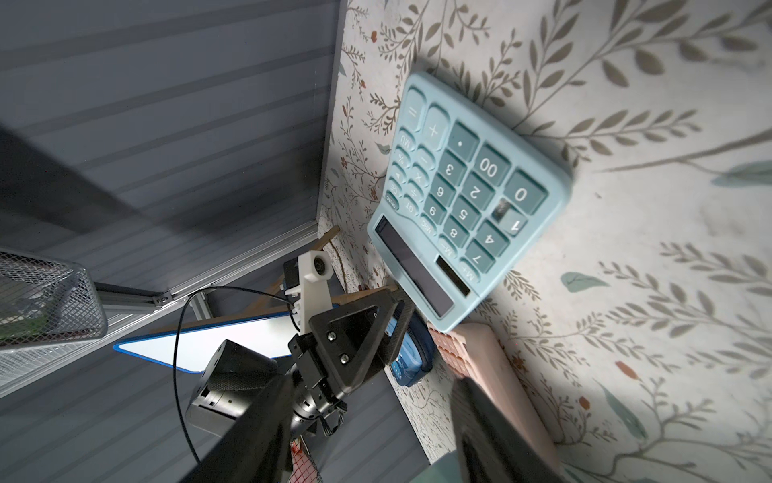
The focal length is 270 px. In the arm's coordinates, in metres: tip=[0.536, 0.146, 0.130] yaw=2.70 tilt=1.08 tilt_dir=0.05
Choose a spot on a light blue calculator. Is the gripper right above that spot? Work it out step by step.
Light blue calculator: at (475, 193)
Going straight down, the gripper lands at: (580, 244)
Gap right in the image: about -0.052 m
Gap up in the image: about 0.000 m
Image right, in the arm's axes = (cos(yaw), sin(yaw)) = (cos(2.70), sin(2.70)) = (-0.904, 0.427)
Image up, in the arm's axes = (-sin(yaw), cos(yaw)) = (-0.427, -0.904)
Move = gap right * image right + gap up * image up = -0.052 * (-0.904, 0.427) + 0.000 * (-0.427, -0.904) = (0.047, -0.022) m
New position = tip + move = (0.536, 0.146) + (0.047, -0.022) = (0.583, 0.124) m
Length of the move = sqrt(0.047^2 + (-0.022)^2) = 0.052 m
Lined up (within 0.02 m)? 0.052 >= 0.02, so no
